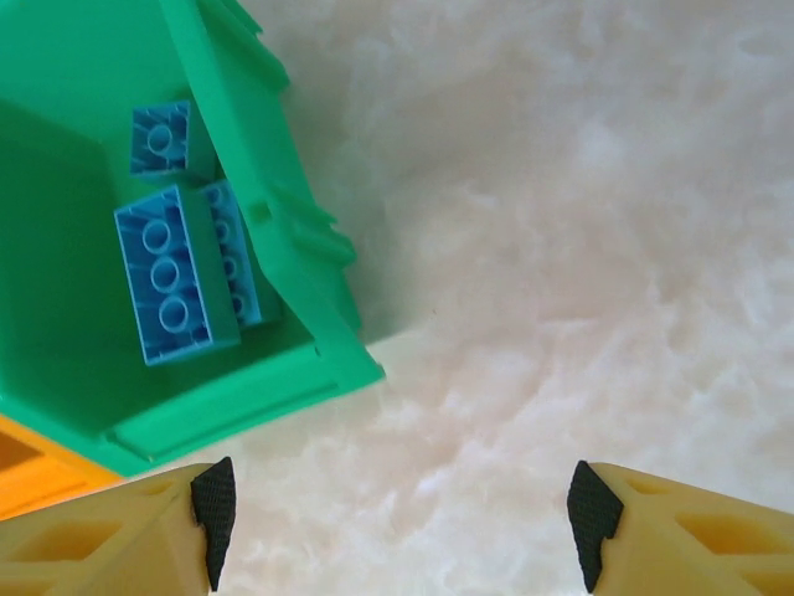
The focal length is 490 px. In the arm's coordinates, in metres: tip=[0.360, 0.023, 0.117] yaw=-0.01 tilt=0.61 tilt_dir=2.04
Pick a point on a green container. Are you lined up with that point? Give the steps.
Green container: at (89, 61)
Where the gripper would land if lowered straight down: (480, 411)
Gap right in the picture ≈ -0.154 m
Gap up in the picture ≈ 0.147 m
Picture right, in the arm's axes = (cos(yaw), sin(yaw)) = (cos(-0.01), sin(-0.01)) = (1.000, -0.010)
Picture up, in the arm's axes = (-sin(yaw), cos(yaw)) = (0.010, 1.000)
Move = gap right × picture right + gap up × picture up = -0.154 × (1.000, -0.010) + 0.147 × (0.010, 1.000) = (-0.153, 0.149) m
New position = tip + move = (0.360, 0.023) + (-0.153, 0.149) = (0.207, 0.172) m
Distance to move = √((-0.153)² + 0.149²) = 0.214 m
Lined up (within 0.02 m)? 0.214 ≥ 0.02, so no
